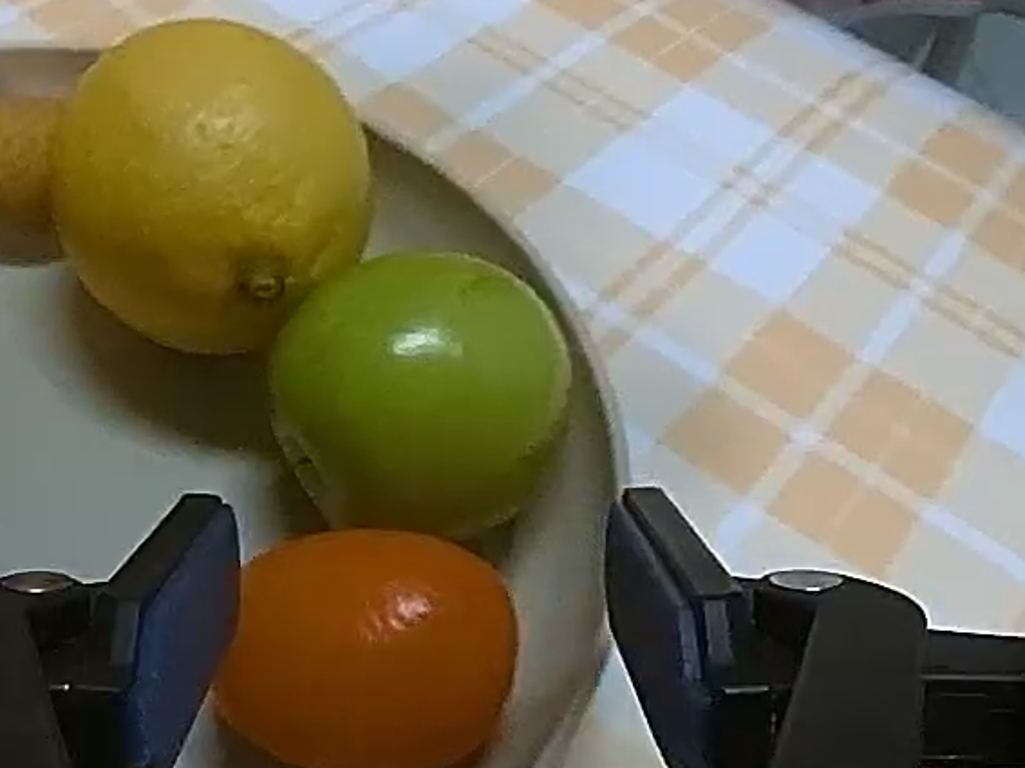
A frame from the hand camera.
The large lemon located at column 208, row 159 is roughly 5.4 centimetres across.
Between the small orange fruit located at column 369, row 658 and the large lemon located at column 208, row 159, the object deeper in the scene is the large lemon.
The camera sees the green fruit located at column 418, row 373 at a depth of 19.5 centimetres.
